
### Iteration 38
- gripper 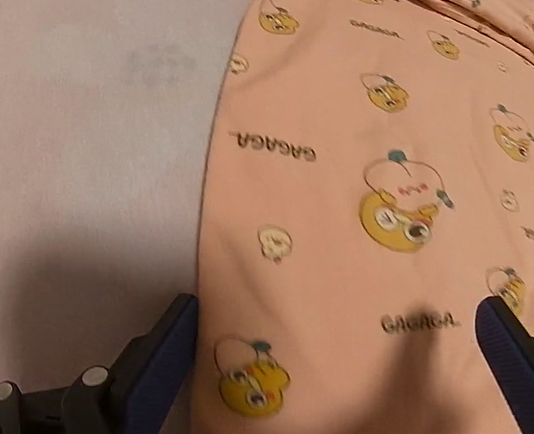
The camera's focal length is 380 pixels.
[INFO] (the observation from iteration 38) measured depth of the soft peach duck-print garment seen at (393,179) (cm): 13.8

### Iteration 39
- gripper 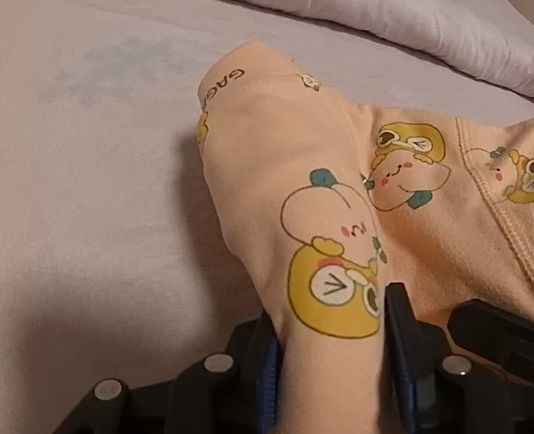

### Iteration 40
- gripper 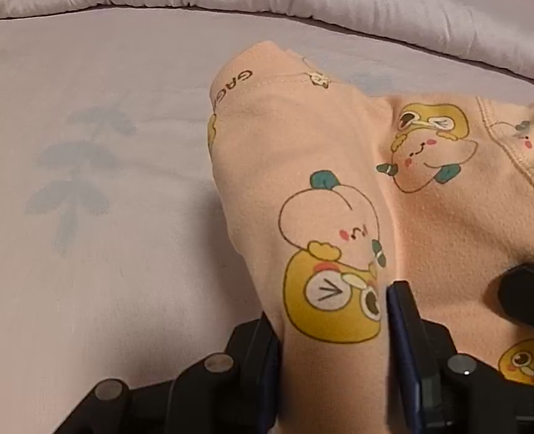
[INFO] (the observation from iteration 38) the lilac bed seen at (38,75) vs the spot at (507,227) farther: spot at (507,227)
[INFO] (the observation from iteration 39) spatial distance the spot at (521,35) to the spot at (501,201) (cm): 48.0
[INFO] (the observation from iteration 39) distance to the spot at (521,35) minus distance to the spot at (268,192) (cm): 30.5
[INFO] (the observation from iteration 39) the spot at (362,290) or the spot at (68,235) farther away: spot at (68,235)
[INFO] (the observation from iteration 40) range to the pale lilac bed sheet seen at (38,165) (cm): 23.8
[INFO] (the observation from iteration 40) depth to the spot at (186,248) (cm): 21.5
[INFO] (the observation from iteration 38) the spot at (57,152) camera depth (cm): 10.9
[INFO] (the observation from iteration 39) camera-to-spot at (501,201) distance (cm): 13.4
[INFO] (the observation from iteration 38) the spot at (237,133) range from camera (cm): 12.8
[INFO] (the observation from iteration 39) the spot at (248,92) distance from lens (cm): 14.1
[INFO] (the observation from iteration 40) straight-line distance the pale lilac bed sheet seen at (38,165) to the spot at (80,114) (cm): 5.8
